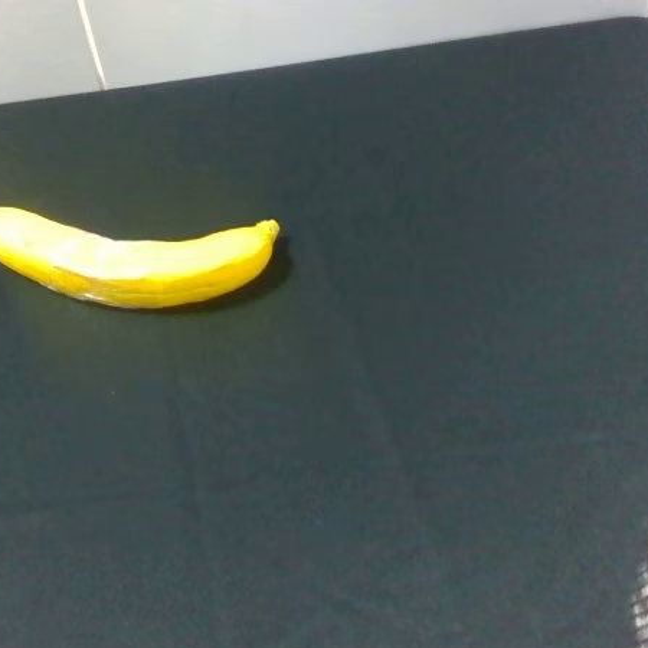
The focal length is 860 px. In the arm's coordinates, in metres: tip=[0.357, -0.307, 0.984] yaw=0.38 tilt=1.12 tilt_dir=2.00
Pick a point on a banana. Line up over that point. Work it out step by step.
Banana: pixel (127, 262)
Going straight down, the gripper lands: below the picture
Error right in the picture ≈ -0.098 m
Error up in the picture ≈ 0.310 m
Picture right, in the arm's axes = (cos(yaw), sin(yaw)) = (cos(0.38), sin(0.38)) = (0.929, 0.371)
Picture up, in the arm's axes = (-sin(yaw), cos(yaw)) = (-0.371, 0.929)
Move = error right × picture right + error up × picture up = -0.098 × (0.929, 0.371) + 0.310 × (-0.371, 0.929) = (-0.206, 0.252) m
New position = tip + move = (0.357, -0.307) + (-0.206, 0.252) = (0.151, -0.055) m
Length of the move = √((-0.206)² + 0.252²) = 0.325 m
Lined up before moving (within 0.02 m)? 0.325 ≥ 0.02, so no
